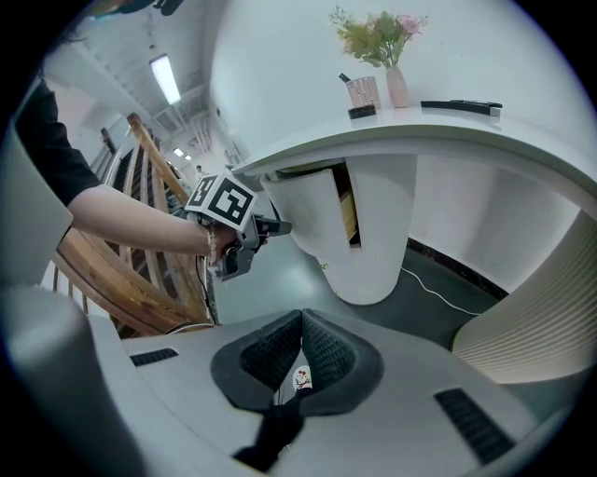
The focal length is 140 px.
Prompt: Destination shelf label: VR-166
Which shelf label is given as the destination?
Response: The destination shelf label is VR-166.

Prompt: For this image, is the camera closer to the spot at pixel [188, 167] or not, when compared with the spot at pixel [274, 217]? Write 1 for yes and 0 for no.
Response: 0

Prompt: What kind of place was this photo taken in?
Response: Indoors, by a white desk and wooden railings

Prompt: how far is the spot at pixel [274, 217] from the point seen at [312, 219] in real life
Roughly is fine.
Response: Roughly 1619 mm.

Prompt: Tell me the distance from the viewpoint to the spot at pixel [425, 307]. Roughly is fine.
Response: Roughly 513 mm.

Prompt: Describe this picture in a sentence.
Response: A fisheye view over a gripper's dark jaws shows a person's arm holding another gripper with black-and-white square markers, near a white desk with a vase of flowers on it.

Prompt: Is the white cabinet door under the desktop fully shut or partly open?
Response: Partly open

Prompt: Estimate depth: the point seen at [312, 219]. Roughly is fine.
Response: Roughly 261 mm.

